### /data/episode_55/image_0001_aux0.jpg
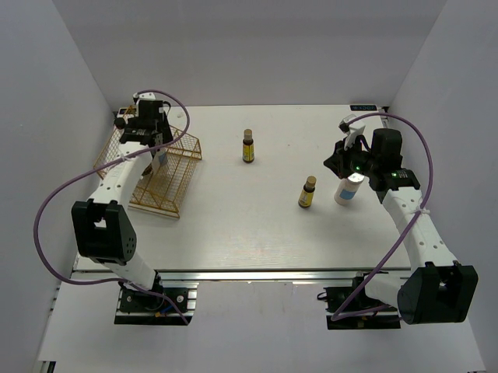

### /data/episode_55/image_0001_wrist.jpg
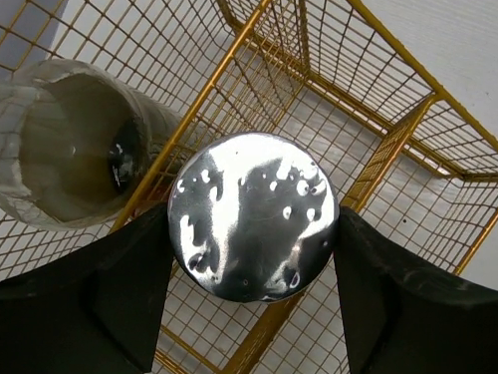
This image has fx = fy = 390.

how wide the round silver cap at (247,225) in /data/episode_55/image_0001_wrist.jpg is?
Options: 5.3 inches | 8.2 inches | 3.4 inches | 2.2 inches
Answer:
2.2 inches
